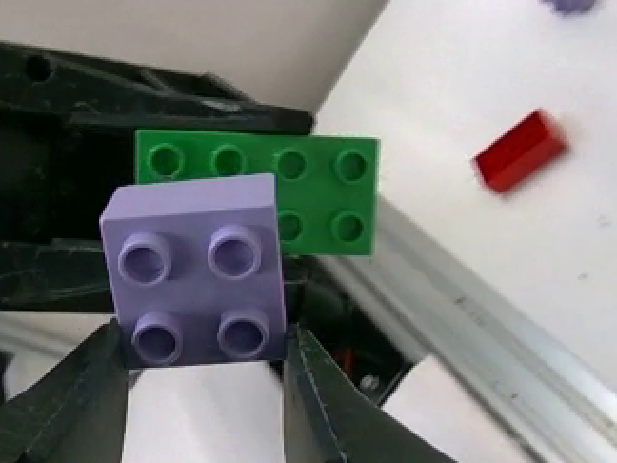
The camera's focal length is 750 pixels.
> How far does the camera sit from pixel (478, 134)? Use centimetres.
64.5
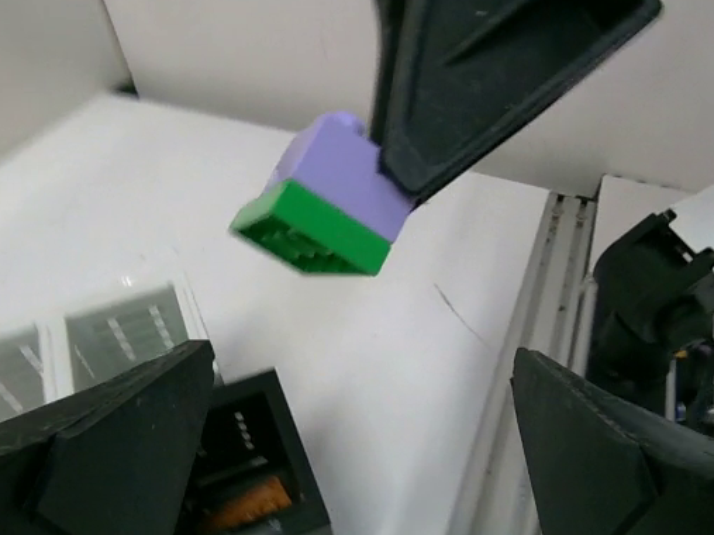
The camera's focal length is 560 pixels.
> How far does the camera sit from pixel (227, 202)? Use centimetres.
68.7
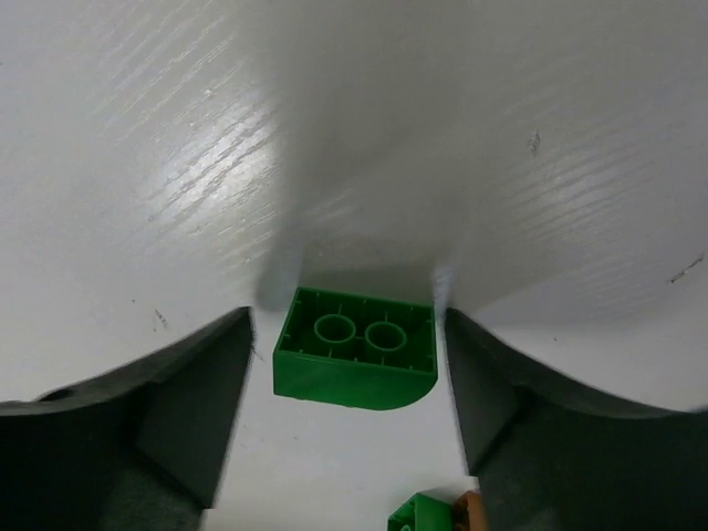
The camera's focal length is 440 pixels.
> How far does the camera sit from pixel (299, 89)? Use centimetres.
11.1
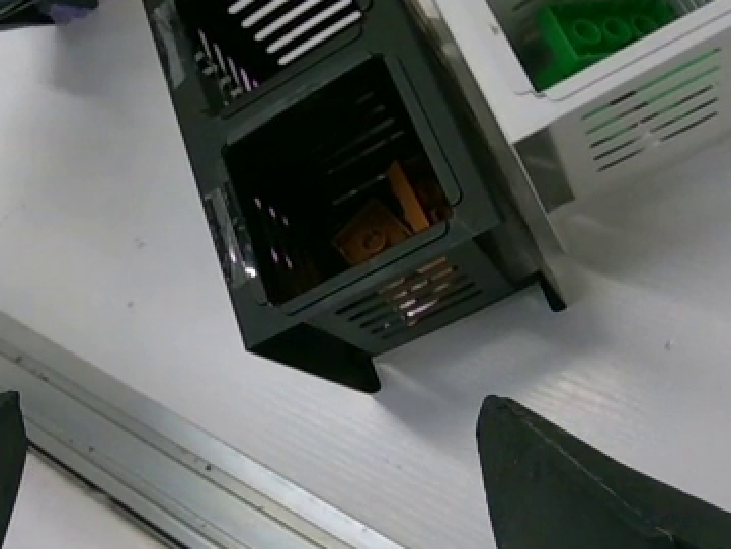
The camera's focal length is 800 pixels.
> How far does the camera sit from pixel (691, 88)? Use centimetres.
31.1
